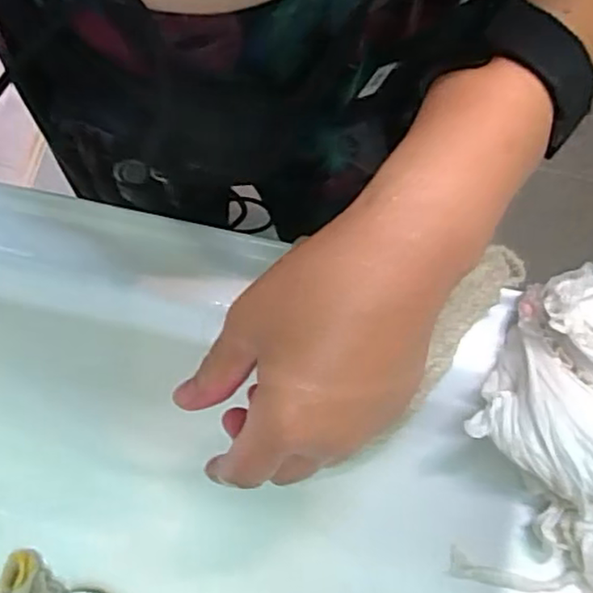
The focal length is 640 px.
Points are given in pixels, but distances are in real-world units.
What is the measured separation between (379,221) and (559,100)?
3.26 inches

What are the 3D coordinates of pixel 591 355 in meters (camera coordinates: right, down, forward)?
(0.153, 0.033, 0.337)

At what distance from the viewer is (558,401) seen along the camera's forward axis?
0.339 m

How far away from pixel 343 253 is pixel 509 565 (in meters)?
0.243

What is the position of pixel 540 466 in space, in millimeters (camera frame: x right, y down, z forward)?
(130, 92, 339)

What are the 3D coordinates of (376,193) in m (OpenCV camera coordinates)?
(0.029, -0.036, 0.234)

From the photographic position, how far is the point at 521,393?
1.183 ft

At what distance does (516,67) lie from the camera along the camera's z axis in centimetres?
24.2

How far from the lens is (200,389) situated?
0.945 feet

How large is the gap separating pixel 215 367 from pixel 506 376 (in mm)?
191

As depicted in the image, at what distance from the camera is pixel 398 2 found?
1.406 ft

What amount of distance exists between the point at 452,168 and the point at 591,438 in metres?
0.179

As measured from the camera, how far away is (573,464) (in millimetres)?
329

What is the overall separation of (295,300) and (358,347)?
1.15 inches

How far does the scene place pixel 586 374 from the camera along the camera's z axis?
0.342m

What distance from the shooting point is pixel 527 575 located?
361mm

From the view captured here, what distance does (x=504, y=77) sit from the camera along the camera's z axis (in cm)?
24.2

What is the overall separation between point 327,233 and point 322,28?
179 millimetres
